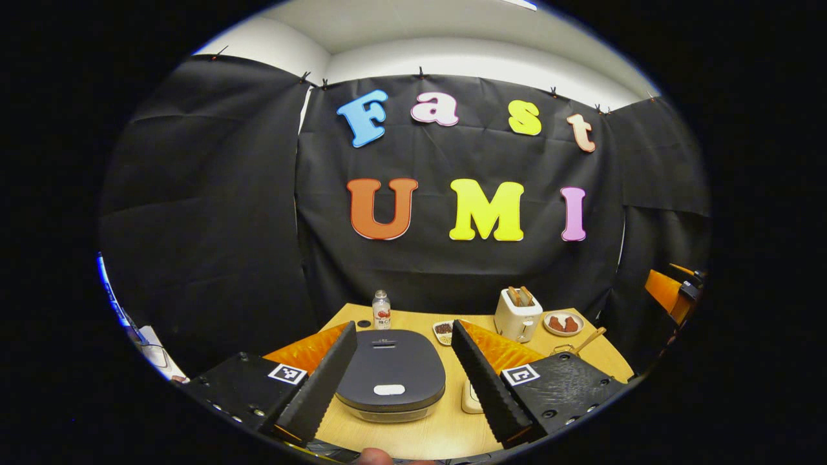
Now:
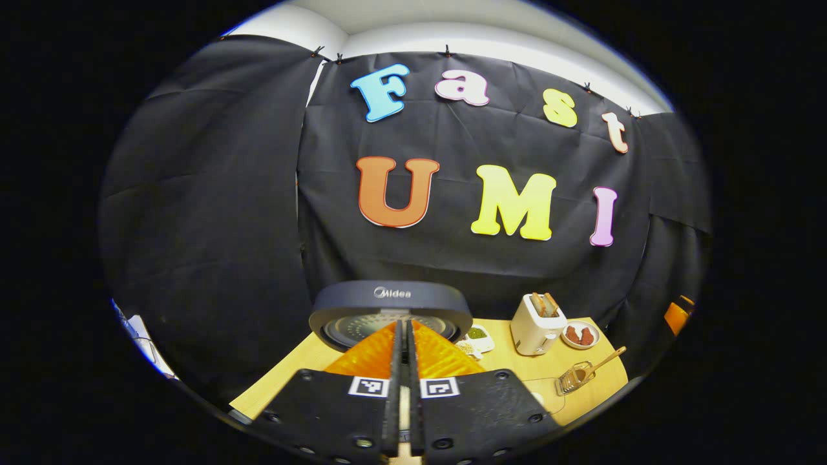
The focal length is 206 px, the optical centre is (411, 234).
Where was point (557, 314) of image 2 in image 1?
[532, 303]
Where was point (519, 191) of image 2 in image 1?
[490, 200]
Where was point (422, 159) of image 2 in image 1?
[402, 178]
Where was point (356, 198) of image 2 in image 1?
[348, 216]
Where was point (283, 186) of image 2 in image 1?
[283, 208]
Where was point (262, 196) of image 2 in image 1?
[266, 216]
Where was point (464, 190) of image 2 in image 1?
[441, 202]
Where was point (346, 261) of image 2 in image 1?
[343, 272]
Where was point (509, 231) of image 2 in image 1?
[483, 235]
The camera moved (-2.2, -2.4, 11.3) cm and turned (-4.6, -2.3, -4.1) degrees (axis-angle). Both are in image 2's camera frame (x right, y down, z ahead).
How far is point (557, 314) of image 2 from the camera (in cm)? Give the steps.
Same point in image 1: (532, 303)
Lens distortion: too large to triangulate
Depth by eye ≈ 43.7 cm
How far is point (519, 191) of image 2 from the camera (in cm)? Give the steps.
Same point in image 1: (490, 200)
Lens distortion: too large to triangulate
Depth by eye ≈ 67.6 cm
